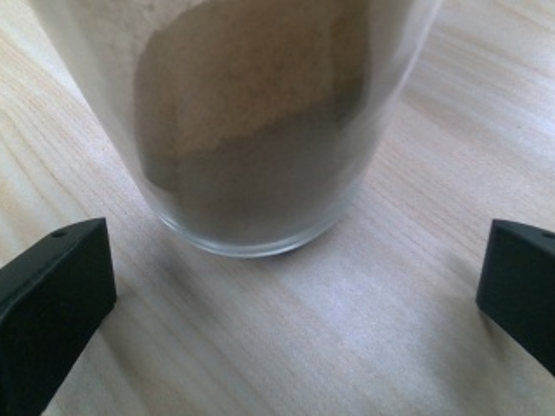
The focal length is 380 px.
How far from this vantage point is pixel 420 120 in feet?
0.58

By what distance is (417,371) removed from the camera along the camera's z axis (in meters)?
0.13

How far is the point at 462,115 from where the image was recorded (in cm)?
18.1

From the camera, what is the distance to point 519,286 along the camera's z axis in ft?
0.28

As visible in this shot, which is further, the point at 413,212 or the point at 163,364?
the point at 413,212

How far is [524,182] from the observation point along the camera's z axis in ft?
0.54

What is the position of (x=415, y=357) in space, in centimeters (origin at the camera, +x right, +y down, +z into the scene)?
(4.6, 5.0, 12.8)

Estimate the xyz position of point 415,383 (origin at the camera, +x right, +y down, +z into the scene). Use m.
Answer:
(0.045, 0.057, 0.124)

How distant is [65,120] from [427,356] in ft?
0.59

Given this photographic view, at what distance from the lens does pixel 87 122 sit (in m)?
0.17

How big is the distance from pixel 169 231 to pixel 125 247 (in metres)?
0.02

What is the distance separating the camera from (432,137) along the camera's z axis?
0.570 ft

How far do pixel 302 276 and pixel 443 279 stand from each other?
52 millimetres

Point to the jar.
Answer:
[241,122]

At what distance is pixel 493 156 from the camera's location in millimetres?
170

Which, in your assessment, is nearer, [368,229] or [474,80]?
[368,229]

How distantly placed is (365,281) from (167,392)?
0.08 m
